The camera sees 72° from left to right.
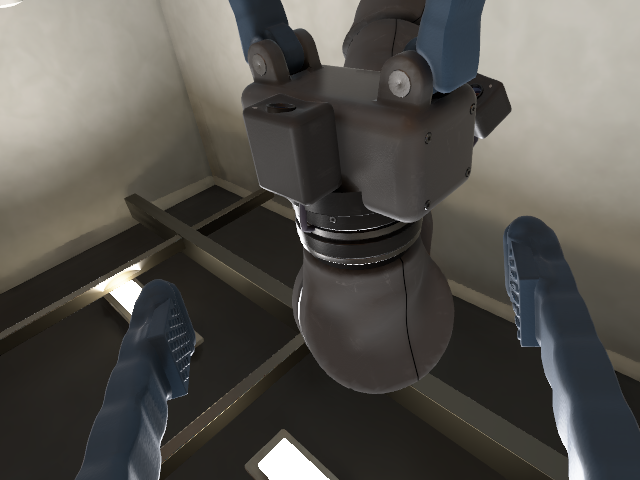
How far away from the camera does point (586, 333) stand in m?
0.10

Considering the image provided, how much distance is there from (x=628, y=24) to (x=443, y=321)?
9.088 feet

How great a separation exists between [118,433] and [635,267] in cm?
344.0

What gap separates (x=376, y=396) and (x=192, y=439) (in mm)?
1393

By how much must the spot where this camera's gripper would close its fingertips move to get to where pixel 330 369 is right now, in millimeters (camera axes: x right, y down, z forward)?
(-2, 50, 53)

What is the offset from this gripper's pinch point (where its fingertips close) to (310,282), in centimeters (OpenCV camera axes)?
(-1.3, 0.4, 5.1)

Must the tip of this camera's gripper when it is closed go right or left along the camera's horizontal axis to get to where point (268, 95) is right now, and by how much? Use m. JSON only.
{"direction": "left", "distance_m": 0.030}

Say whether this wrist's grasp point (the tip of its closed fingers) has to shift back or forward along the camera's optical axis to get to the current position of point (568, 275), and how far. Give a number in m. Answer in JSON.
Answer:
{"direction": "back", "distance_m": 0.048}

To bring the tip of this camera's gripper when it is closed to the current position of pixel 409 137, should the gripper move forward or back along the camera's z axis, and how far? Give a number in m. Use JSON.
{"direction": "back", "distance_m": 0.028}

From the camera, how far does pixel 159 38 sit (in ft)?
17.83

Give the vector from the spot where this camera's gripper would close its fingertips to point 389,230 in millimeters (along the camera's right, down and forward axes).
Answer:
(23, -22, 19)

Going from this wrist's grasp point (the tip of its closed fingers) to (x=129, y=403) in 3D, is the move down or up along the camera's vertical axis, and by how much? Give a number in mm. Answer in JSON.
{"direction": "down", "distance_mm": 26}

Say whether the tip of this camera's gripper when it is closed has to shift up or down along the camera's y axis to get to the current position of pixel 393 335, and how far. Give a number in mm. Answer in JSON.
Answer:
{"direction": "down", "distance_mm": 33}

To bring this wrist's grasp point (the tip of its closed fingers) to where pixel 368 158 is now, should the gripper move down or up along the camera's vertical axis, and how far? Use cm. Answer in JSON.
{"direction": "up", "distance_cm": 4.8}

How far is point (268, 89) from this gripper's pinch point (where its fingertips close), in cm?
9.1

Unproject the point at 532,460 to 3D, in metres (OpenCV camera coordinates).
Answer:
(1.148, 1.192, 2.378)

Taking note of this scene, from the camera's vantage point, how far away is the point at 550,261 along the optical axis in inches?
5.44

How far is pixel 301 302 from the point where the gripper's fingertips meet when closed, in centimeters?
7.1

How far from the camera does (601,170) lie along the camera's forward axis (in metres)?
2.69

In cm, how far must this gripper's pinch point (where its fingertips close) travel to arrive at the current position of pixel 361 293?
4.0
